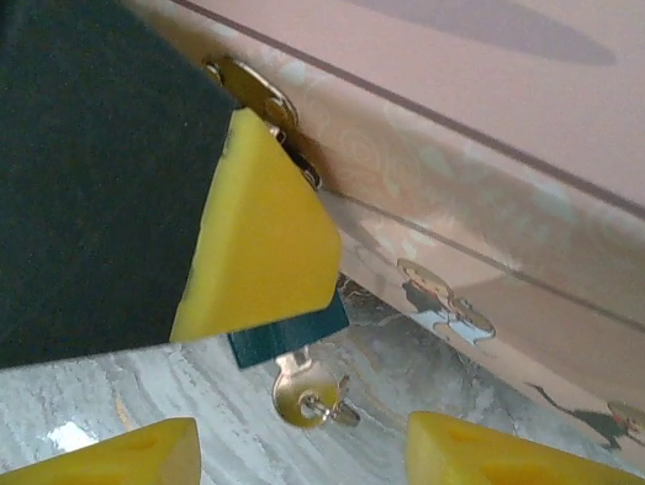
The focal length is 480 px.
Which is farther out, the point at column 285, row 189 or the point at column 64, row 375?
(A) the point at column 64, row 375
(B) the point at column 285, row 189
A
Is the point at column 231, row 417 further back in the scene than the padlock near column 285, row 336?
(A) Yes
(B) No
A
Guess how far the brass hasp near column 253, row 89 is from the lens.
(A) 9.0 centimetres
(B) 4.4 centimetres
A
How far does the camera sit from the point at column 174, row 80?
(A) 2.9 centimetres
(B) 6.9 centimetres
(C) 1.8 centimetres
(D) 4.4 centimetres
B
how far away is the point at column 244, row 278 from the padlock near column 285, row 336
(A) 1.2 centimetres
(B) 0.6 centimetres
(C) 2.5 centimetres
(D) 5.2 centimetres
C
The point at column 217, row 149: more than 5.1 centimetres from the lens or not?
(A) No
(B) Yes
B
